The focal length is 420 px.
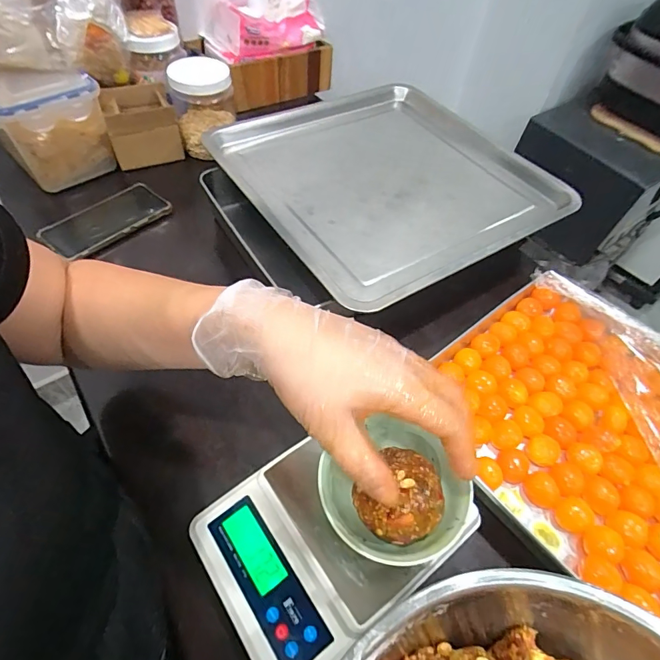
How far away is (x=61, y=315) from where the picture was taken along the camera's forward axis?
0.313m

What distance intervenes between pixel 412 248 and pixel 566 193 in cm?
25.5

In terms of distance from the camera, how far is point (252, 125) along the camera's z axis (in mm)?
625

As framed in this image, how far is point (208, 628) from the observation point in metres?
0.334

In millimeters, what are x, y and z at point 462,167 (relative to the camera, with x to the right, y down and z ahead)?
(199, -244, 625)

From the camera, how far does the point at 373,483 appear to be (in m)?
0.239

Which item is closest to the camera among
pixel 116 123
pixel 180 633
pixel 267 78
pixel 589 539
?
pixel 180 633

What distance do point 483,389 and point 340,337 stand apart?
0.272 metres

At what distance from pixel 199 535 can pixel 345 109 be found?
668mm

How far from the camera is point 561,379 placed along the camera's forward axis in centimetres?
46.6

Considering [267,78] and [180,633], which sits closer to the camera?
[180,633]

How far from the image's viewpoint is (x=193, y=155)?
704mm

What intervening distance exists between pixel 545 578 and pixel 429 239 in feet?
1.214

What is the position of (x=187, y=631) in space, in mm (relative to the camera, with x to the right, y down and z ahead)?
(-113, 239, 329)

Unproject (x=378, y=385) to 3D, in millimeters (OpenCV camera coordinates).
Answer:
(27, 31, 231)

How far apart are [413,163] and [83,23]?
0.501m

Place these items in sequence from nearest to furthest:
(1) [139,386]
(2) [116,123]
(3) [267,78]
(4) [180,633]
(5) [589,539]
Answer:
(4) [180,633]
(5) [589,539]
(1) [139,386]
(2) [116,123]
(3) [267,78]

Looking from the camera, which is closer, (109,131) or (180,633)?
(180,633)

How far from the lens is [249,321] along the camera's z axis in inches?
9.13

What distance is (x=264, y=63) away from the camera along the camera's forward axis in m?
0.792

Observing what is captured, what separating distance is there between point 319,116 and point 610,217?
34.80 inches

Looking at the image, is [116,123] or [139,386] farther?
[116,123]

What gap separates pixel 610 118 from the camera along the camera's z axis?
3.625 ft
